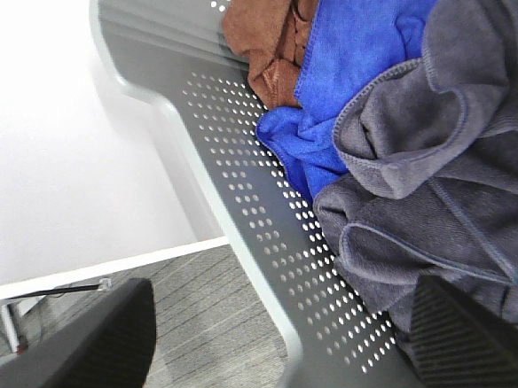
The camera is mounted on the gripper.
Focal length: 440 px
Query: how far ahead along the gripper direction is the dark grey towel near (461, 159)
Round it.
Result: About 0.16 metres.
Query: left or right to line up w/ the blue towel near (346, 72)?
Result: Right.
Query: From the wrist camera view, how far is the grey perforated basket near (267, 222) from the fingertips? Round it.
Result: About 0.19 metres.
Query: Where along the depth axis is the brown towel near (267, 45), counting from the camera? Round it.
Result: About 0.36 metres.
Query: What's the horizontal offset of the dark grey towel near (461, 159) from the tool tip in this view? Round it.
Result: Right: 0.11 metres.
Query: Need depth of the blue towel near (346, 72) from the camera. Round it.
Result: About 0.34 metres.
Query: In the end effector's frame, what is the left/right and up/down move toward the brown towel near (267, 45)? Round it.
Result: Left: 0.01 metres / up: 0.06 metres.
